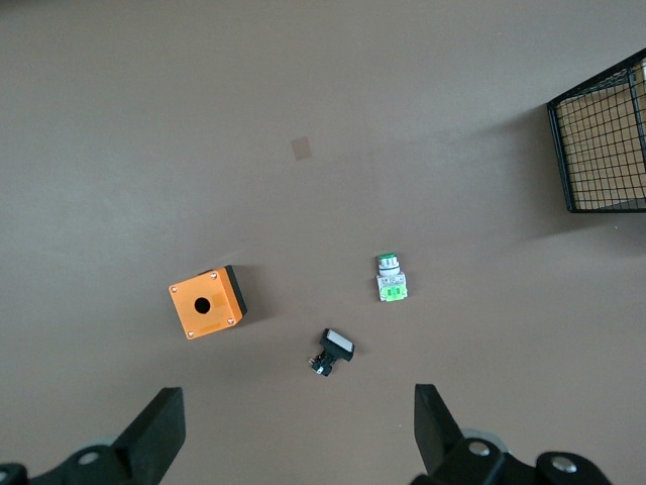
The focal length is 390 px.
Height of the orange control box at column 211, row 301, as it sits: 67 millimetres
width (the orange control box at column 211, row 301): 87 millimetres
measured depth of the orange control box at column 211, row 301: 512 millimetres
